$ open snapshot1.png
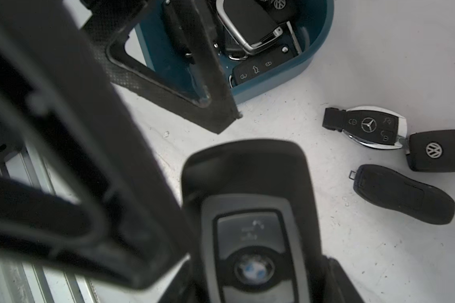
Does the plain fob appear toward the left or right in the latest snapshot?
right
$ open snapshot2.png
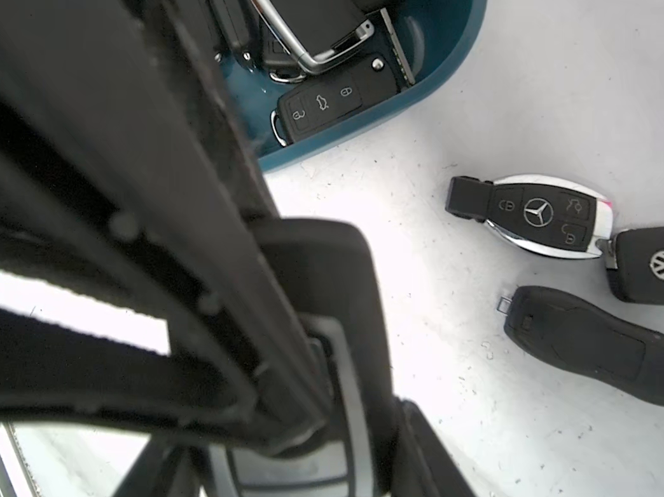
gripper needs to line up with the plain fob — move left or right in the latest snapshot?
right
